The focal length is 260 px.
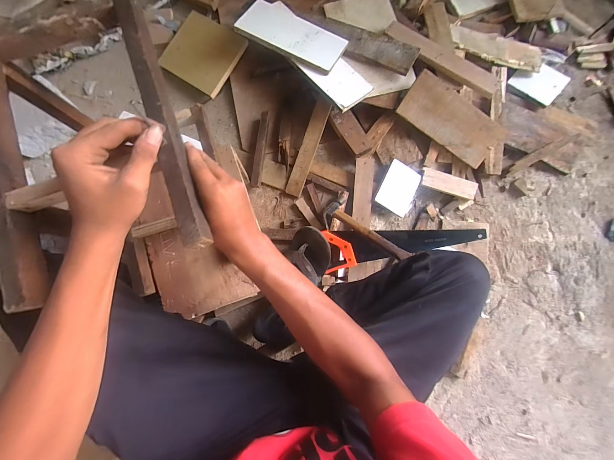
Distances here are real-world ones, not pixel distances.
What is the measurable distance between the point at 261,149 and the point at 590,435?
3.888 feet

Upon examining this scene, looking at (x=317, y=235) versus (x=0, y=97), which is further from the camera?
(x=317, y=235)

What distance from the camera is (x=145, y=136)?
259mm

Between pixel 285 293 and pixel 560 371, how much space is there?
2.888 ft

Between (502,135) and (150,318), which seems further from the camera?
(502,135)

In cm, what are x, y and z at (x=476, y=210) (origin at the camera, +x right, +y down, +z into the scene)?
(50.3, -5.9, 78.3)

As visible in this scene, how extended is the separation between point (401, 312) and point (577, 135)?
77.6cm

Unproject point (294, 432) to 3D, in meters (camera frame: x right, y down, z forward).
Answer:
(-0.015, 0.256, 0.332)

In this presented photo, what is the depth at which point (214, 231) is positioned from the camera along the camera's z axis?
30.4 cm

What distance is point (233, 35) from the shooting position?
79.4cm

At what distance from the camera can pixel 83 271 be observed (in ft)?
0.817

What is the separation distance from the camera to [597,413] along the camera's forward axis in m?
0.708

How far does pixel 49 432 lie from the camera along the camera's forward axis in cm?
24.2

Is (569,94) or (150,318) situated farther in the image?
(569,94)

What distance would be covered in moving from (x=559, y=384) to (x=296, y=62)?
44.85 inches

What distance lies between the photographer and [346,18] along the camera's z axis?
77.5 cm

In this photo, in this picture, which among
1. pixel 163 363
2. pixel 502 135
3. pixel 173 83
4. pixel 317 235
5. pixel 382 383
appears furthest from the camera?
pixel 173 83

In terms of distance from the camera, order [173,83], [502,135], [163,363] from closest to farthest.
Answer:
1. [163,363]
2. [502,135]
3. [173,83]

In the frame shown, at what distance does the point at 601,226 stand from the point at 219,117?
1.180 metres

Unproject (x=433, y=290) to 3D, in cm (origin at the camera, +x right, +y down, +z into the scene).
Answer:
(22.8, 11.0, 47.3)

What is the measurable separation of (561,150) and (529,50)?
12.30 inches

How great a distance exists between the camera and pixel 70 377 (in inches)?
9.96

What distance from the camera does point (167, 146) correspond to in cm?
29.1
